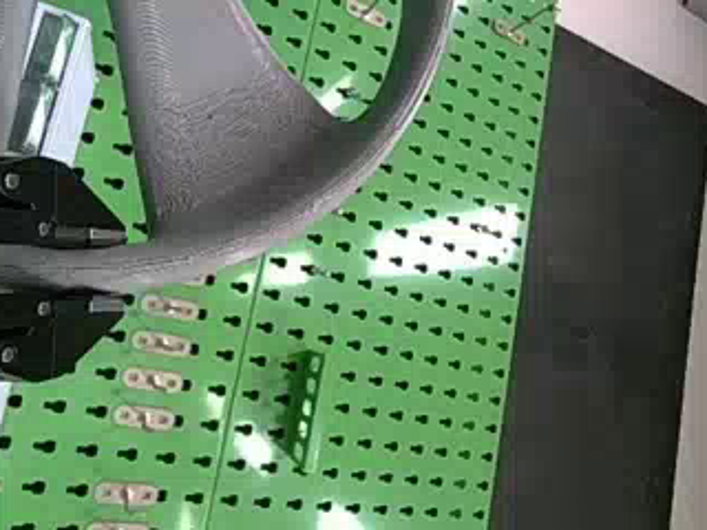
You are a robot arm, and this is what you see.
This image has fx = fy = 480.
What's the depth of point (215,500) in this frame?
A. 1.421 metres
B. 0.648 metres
B
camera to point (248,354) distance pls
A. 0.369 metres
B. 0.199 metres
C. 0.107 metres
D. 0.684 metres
D
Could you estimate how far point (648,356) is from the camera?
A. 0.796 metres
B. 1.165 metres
B
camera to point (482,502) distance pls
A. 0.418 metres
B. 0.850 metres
B
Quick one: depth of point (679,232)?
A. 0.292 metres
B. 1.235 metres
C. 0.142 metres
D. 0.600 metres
B
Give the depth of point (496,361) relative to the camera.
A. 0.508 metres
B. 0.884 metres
B
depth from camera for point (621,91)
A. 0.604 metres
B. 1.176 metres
B
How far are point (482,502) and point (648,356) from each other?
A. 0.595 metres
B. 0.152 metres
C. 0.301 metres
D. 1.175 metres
A
